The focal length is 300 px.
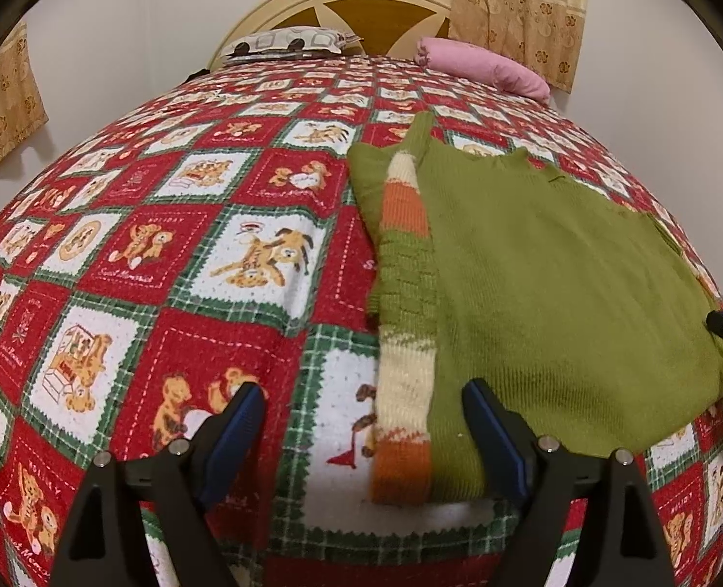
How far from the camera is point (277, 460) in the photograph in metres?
0.092

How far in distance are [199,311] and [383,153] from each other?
0.177m

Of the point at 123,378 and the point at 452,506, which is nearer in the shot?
the point at 452,506

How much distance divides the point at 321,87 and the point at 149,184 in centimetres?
43.5

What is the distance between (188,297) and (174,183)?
14.4cm

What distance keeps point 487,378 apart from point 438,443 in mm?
34

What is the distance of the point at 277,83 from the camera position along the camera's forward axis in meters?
0.545

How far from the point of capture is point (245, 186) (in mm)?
211

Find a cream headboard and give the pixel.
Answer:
(349, 5)

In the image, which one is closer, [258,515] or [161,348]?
[258,515]

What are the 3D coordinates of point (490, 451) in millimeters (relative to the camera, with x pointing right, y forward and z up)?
(40, 76, -49)

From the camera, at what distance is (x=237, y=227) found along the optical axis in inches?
7.07

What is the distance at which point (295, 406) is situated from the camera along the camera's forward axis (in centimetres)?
10.6

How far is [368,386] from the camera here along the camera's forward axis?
113 millimetres

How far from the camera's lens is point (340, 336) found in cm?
12.8

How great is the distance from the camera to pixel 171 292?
0.460 ft

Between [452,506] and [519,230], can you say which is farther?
[519,230]

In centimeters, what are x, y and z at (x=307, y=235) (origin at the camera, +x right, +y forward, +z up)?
(-3.3, 17.8, 3.6)
